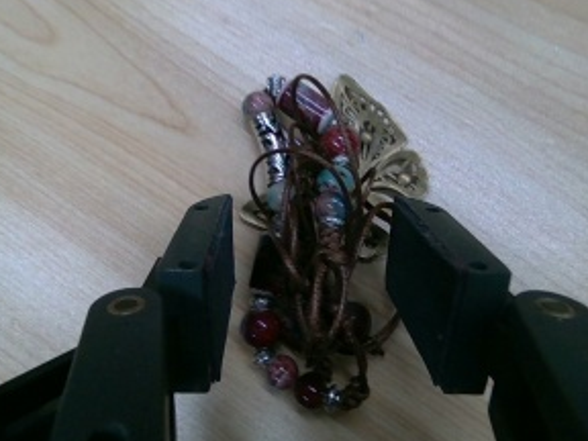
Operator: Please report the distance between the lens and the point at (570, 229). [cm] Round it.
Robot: approx. 12cm
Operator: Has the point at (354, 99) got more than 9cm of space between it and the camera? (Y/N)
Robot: Y
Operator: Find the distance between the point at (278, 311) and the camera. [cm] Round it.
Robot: approx. 11cm
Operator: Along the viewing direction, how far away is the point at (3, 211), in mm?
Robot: approx. 115mm
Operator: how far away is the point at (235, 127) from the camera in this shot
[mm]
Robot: approx. 120mm
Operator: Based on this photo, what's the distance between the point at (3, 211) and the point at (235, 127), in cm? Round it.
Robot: approx. 7cm
